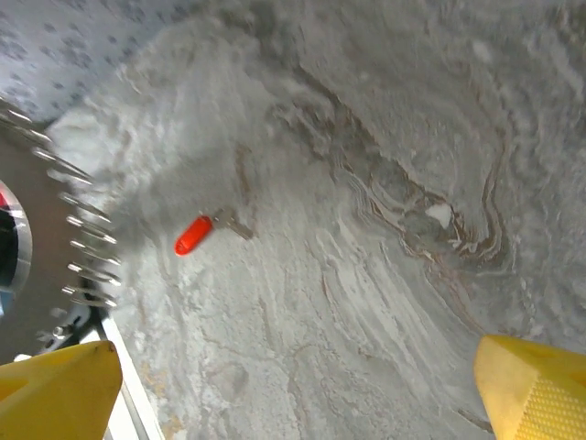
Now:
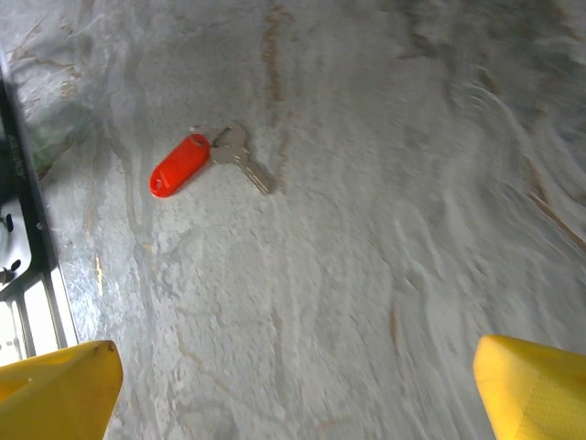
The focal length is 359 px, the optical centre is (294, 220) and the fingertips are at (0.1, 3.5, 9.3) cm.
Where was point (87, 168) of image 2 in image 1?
[128, 249]
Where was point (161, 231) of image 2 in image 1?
[184, 274]
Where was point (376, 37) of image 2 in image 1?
[295, 155]
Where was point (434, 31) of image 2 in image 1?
[322, 150]
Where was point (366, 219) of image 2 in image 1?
[303, 240]
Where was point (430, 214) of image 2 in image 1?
[333, 231]
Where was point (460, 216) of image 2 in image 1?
[346, 229]
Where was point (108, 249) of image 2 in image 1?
[147, 294]
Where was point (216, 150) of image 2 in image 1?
[215, 222]
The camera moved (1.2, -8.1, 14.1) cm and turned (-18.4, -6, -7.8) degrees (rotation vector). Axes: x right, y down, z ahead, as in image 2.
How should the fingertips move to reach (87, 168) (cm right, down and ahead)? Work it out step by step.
Same point in image 1: (128, 249)
Lens distortion: small
With the camera's turn undone = (128, 249) rotated by (18.4, 6, 7.8) degrees = (172, 113)
Parallax in x = 172 − 87 = 85 px
Pixels from centre = 172 − 294 = -122 px
Depth = (focal length × move right − pixels from centre × move ahead) ÷ parallax = (359 × 1.2 − (-122) × 14.1) ÷ 85 = (430.8 − (-1720.2)) ÷ 85 = 2151 ÷ 85 = 25.3 cm
Right of the camera = (x − centre x) × depth ÷ focal length = (87 − 294) × 25.3 ÷ 359 = -14.6 cm
Down from the camera = (y − centre y) × depth ÷ focal length = (168 − 220) × 25.3 ÷ 359 = -3.7 cm
Offset = (right, down, depth) − fingertips = (-14.6, -3.7, 25.3) − (0.1, 3.5, 9.3) = (-14.7, -7.2, 16.0) cm
Is that point where the fingertips would close? no
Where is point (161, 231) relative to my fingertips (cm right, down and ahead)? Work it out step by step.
Same point in image 1: (184, 274)
Lens distortion: small
With the camera's turn undone = (184, 274) rotated by (18.4, 6, 7.8) degrees = (225, 145)
Parallax in y = 145 − 231 = -86 px
Pixels from centre = 145 − 220 = -75 px
Depth = (focal length × move down − pixels from centre × move ahead) ÷ parallax = (359 × (-8.1) − (-75) × 14.1) ÷ (-86) = (-2907.9 − (-1057.5)) ÷ (-86) = -1850.4 ÷ (-86) = 21.5 cm
Right of the camera = (x − centre x) × depth ÷ focal length = (161 − 294) × 21.5 ÷ 359 = -8.0 cm
Down from the camera = (y − centre y) × depth ÷ focal length = (231 − 220) × 21.5 ÷ 359 = 0.7 cm
Offset = (right, down, depth) − fingertips = (-8.0, 0.7, 21.5) − (0.1, 3.5, 9.3) = (-8.1, -2.8, 12.2) cm
Is that point where the fingertips would close? no
